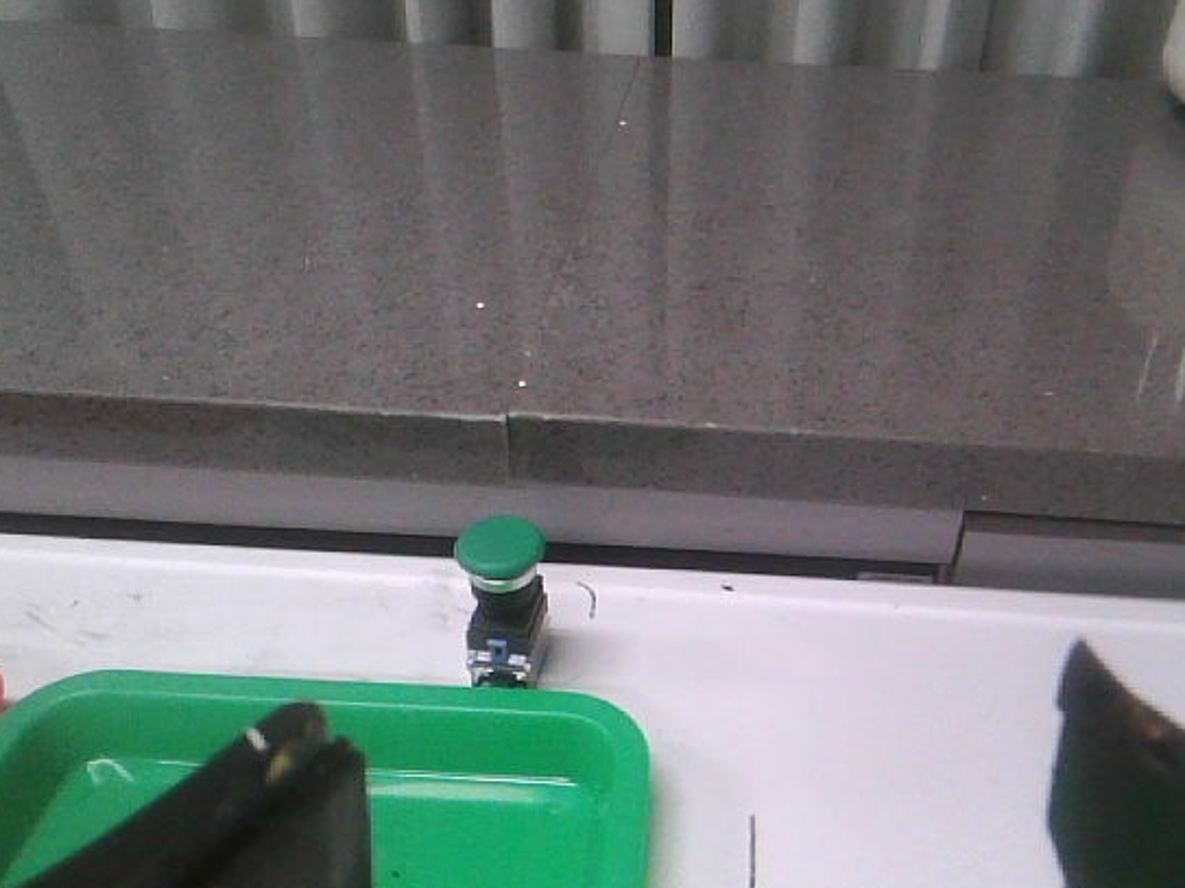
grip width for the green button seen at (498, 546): 4 centimeters.
